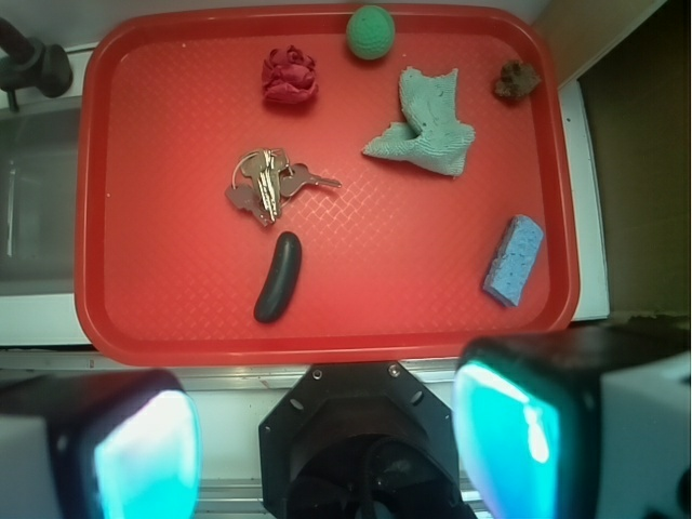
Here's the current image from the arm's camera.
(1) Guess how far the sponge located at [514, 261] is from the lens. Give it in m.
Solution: approximately 0.28m
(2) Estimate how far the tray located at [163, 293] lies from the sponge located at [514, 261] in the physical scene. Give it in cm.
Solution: approximately 28cm
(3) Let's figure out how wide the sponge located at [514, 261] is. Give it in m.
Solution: approximately 0.03m
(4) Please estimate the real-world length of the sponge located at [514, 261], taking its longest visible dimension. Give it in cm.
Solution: approximately 7cm
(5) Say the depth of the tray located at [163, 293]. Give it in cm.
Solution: approximately 28cm
